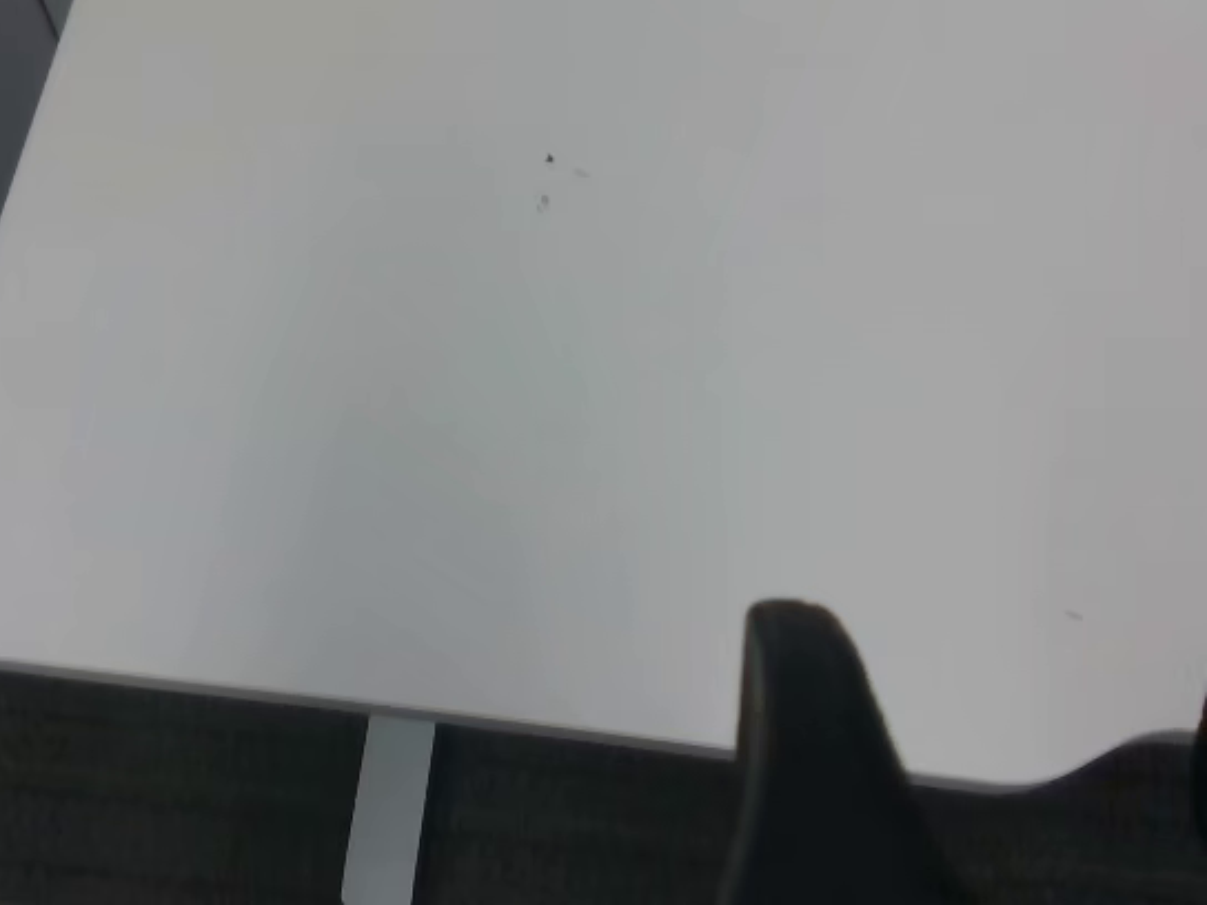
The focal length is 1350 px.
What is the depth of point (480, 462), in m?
0.514
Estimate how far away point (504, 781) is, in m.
1.383
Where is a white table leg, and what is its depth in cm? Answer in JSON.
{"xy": [380, 817], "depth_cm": 135.1}
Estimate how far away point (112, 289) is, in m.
0.550
